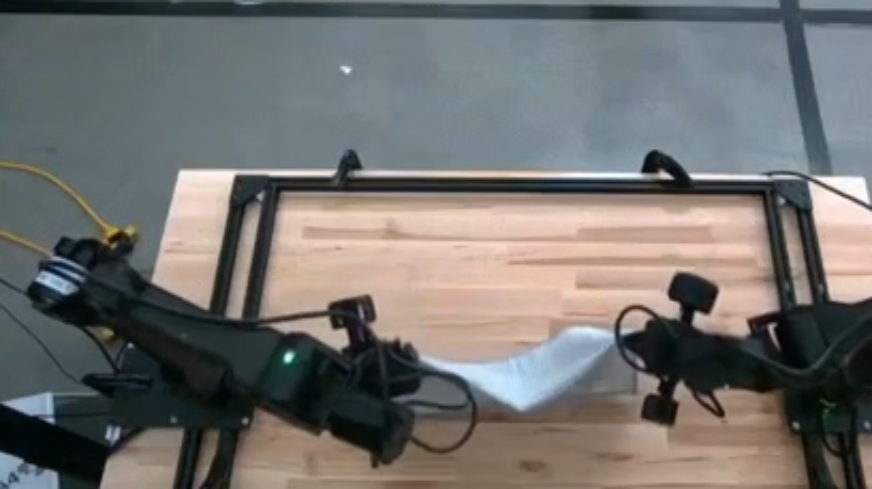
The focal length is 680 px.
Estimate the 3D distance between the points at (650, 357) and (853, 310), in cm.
21.4
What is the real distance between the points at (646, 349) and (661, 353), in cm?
1.8
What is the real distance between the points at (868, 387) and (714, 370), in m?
0.330
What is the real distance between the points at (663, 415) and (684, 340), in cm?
9.8
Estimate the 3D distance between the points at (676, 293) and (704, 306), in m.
0.046
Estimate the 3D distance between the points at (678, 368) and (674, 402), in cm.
7.8
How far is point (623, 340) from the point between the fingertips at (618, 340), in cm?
0.7
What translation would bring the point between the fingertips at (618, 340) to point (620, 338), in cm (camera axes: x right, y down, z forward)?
0.1, -0.3, -0.8
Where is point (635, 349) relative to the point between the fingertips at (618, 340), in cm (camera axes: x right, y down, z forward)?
1.6, 0.8, -3.4
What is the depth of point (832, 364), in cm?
70.9
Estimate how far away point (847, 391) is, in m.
0.891
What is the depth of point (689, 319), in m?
0.836
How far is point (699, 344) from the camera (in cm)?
70.7
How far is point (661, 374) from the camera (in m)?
0.760
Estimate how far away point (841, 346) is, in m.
0.694
